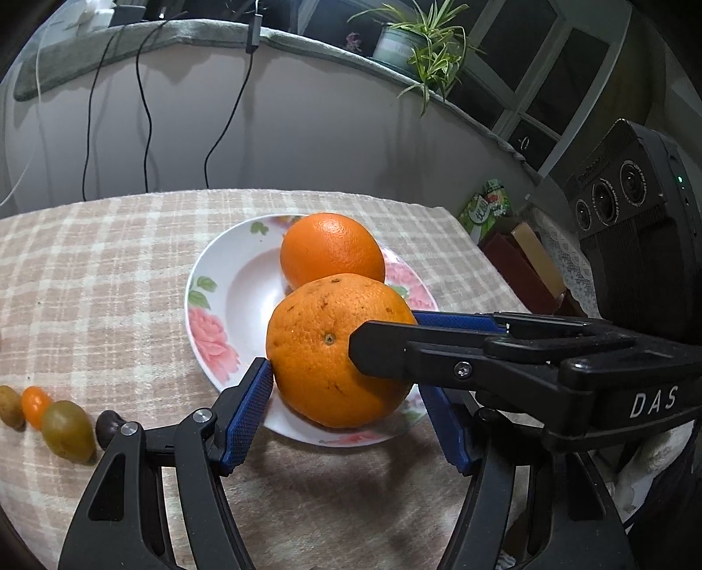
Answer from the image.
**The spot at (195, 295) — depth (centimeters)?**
13.6 cm

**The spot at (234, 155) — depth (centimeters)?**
39.3 cm

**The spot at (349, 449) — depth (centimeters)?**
14.0 cm

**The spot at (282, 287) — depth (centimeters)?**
19.5 cm

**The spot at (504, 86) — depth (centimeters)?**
116.4 cm

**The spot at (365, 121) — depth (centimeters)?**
44.2 cm

